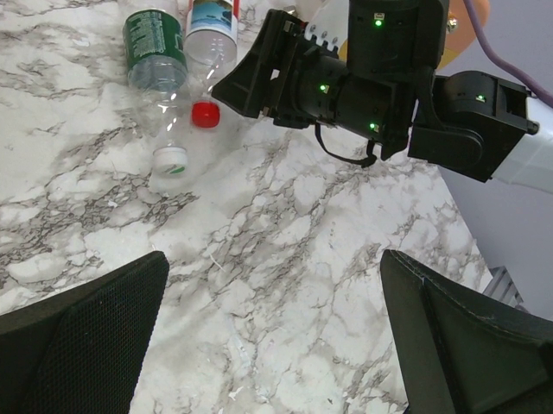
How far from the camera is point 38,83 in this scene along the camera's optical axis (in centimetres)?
36.4

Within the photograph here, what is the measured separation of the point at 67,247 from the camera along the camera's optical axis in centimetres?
33.3

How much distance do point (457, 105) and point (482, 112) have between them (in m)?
0.02

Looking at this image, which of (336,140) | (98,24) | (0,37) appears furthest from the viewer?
(336,140)

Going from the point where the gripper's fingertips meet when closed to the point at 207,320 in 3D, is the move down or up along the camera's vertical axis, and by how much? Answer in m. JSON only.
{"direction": "down", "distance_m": 0.096}

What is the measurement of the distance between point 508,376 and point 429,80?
25.3cm

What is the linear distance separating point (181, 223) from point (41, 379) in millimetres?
333

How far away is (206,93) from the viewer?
47.2cm

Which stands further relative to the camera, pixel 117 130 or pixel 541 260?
pixel 541 260

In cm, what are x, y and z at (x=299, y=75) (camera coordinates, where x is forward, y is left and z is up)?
(35.1, -2.2, 12.3)

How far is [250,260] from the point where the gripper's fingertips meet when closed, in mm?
293

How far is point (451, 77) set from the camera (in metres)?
0.31

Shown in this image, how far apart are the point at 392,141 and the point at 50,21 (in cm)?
36.4

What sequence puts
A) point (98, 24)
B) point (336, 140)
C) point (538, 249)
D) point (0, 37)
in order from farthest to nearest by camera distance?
point (538, 249), point (336, 140), point (98, 24), point (0, 37)

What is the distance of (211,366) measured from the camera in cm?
37.2

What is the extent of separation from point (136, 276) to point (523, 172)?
29.6 cm

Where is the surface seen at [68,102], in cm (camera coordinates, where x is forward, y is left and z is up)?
(37.5, 20.4, 10.3)

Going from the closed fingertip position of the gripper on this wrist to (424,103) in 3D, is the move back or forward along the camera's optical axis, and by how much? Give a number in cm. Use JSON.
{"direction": "forward", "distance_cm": 12.9}

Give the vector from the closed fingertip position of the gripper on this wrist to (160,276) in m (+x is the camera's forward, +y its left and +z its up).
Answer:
(-0.006, 0.042, -0.006)

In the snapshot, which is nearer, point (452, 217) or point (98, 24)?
point (98, 24)

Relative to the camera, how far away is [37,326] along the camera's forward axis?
7.7cm

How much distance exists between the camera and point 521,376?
6.1cm

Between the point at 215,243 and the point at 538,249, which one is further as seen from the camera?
the point at 538,249

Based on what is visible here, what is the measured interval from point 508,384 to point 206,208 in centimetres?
38.3

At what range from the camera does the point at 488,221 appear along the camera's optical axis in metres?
0.79

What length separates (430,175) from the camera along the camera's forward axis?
755 millimetres

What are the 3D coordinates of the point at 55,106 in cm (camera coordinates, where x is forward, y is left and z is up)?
(36.7, 21.1, 9.7)
